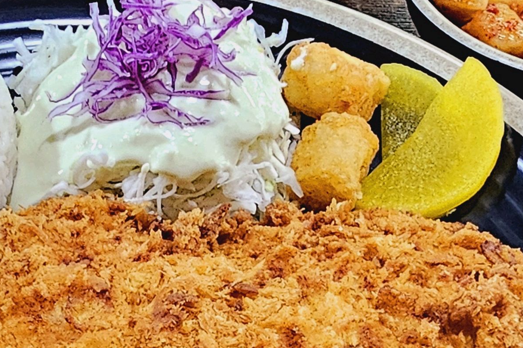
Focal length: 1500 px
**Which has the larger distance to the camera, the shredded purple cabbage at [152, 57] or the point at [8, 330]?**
shredded purple cabbage at [152, 57]

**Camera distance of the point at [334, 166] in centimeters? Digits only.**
45.8

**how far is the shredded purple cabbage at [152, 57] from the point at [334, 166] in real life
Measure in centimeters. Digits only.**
6.6

